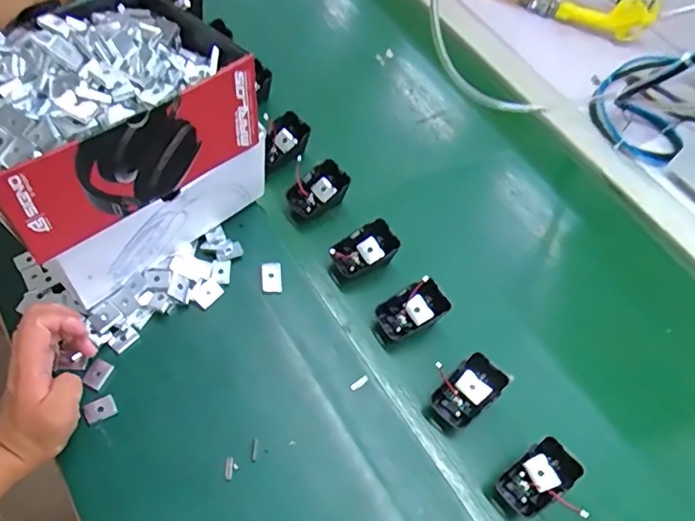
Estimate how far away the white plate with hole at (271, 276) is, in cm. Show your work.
Opposite edges: (271, 262), (271, 294)
Actual size ~ 3.4 cm
Apparent size = 294 - 262 = 32 px
Focal length ~ 540 px
Depth = focal length * actual size / apparent size = 540 * 3.4 / 32 = 57.4 cm
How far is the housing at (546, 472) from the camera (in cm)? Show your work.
Opposite edges: (499, 477), (582, 477)
Actual size ~ 7.4 cm
Apparent size = 582 - 499 = 83 px
Depth = focal length * actual size / apparent size = 540 * 7.4 / 83 = 48.1 cm
